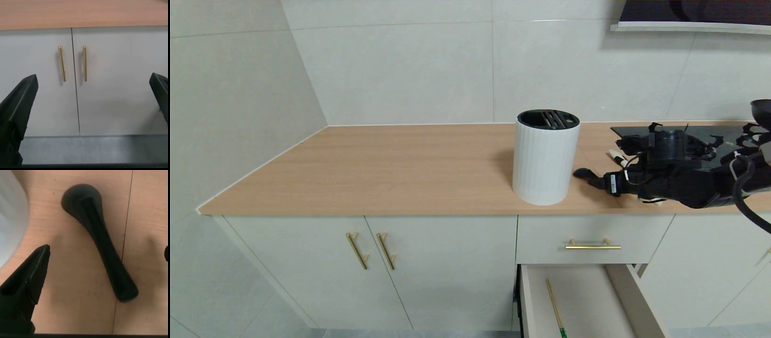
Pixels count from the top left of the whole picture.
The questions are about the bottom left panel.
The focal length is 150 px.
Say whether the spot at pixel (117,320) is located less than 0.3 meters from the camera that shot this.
Yes.

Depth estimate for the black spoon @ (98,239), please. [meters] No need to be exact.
Approximately 0.15 meters.

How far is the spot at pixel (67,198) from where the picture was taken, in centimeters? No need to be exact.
Approximately 17 centimeters.

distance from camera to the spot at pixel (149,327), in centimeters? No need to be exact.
Approximately 14 centimeters.

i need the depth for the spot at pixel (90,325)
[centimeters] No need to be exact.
Approximately 14 centimeters.

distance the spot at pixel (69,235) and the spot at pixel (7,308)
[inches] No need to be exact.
Approximately 4 inches.

